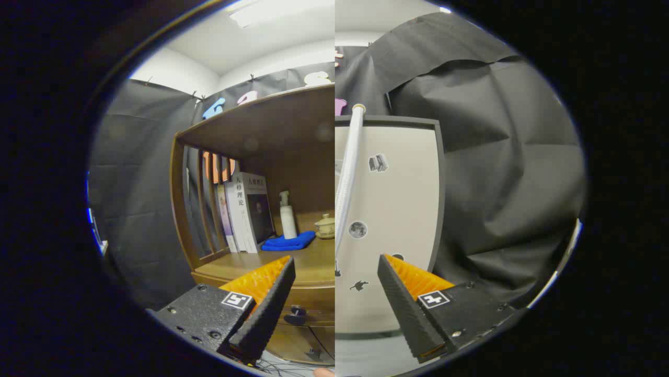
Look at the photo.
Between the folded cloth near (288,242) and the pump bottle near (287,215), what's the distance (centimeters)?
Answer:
It's about 12 cm.
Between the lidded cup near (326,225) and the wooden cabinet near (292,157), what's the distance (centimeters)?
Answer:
It's about 30 cm.
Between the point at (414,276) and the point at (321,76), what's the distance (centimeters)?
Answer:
It's about 137 cm.
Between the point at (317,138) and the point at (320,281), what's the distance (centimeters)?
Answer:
It's about 45 cm.
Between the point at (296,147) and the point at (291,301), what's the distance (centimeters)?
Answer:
It's about 53 cm.
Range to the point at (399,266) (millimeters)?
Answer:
That's 114 mm.
